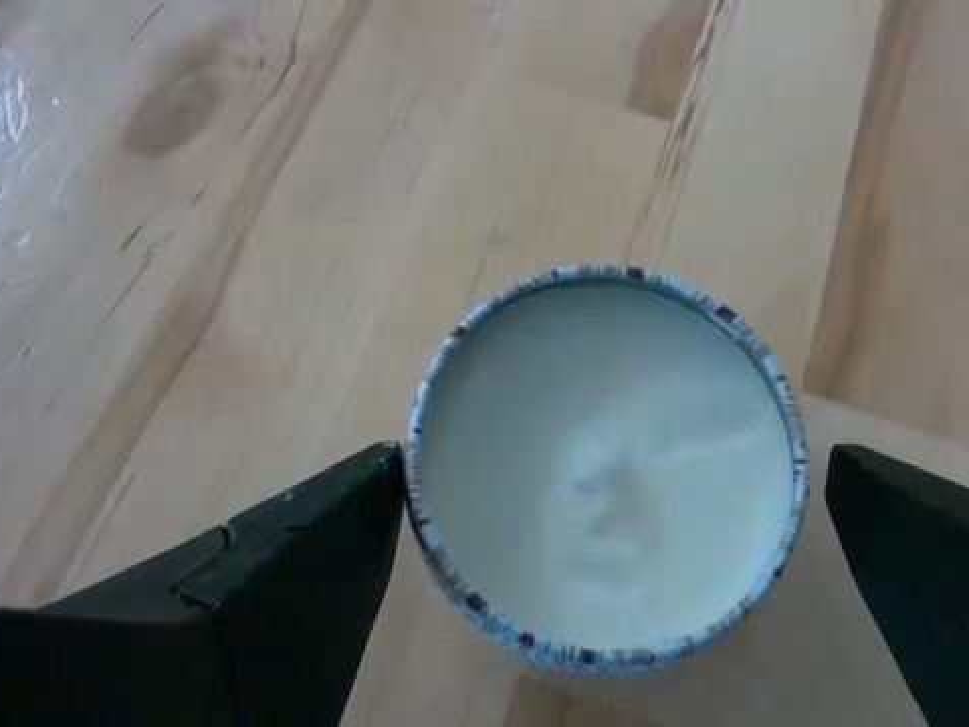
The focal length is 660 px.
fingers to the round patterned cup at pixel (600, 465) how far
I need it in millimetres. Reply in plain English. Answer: The Euclidean distance from the gripper fingertips to the round patterned cup at pixel (600, 465) is 6 millimetres.
